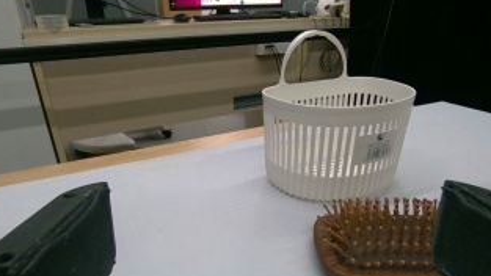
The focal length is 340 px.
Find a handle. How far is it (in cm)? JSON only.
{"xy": [309, 33], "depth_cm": 36.7}
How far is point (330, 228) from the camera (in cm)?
27.0
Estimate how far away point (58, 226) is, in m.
0.068
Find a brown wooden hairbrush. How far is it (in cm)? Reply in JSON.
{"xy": [372, 232], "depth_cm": 25.0}
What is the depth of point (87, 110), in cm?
138.5
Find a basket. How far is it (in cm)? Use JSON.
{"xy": [336, 121], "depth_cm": 29.8}
